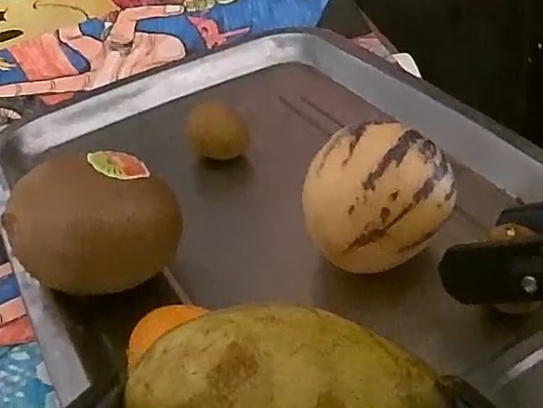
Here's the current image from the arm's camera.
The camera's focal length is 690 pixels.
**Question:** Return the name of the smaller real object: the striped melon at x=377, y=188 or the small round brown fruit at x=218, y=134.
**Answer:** the small round brown fruit

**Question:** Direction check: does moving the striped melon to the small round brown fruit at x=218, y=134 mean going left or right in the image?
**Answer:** left

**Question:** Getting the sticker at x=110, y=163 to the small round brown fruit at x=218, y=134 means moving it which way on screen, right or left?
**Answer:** right

